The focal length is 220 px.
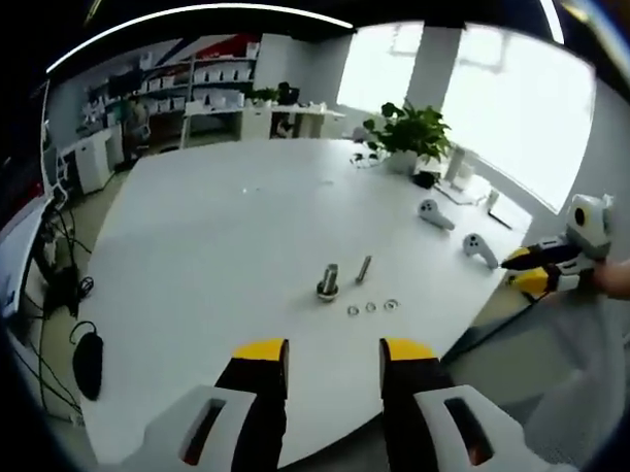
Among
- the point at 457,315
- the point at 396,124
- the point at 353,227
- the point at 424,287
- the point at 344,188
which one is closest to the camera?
the point at 457,315

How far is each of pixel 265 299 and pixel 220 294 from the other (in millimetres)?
78

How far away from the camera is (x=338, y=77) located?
3755mm

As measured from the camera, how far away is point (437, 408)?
45mm

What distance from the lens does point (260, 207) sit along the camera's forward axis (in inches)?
21.68

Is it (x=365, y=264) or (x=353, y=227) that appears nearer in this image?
(x=365, y=264)

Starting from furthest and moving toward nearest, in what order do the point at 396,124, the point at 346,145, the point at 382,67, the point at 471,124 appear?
the point at 382,67, the point at 471,124, the point at 346,145, the point at 396,124

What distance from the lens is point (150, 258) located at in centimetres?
35.8

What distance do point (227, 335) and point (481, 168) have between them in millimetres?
2681

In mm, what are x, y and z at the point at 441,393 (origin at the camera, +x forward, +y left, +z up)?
(52, -43, -55)

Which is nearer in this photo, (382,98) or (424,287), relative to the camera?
(424,287)

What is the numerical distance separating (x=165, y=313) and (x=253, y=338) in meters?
0.16

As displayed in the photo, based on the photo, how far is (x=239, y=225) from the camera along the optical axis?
1.582 feet

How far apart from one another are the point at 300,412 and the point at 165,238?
1.422 ft

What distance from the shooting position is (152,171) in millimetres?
693

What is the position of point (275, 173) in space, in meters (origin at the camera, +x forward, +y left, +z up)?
(0.750, 0.140, 0.221)

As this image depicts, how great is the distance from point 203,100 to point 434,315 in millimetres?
6142

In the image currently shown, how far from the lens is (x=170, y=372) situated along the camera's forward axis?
0.21m

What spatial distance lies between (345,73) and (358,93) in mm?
637

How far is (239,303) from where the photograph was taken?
0.32 m

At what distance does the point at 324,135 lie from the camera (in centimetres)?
352.8

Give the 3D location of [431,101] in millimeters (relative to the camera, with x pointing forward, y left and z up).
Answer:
(2103, -1431, 1731)

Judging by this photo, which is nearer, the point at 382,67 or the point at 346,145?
the point at 346,145
